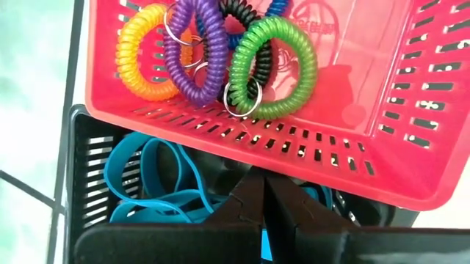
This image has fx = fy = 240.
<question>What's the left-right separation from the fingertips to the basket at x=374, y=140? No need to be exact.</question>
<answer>Right by 68 millimeters.</answer>
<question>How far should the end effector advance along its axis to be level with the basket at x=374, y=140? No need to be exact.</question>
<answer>Roughly 29 millimeters.</answer>
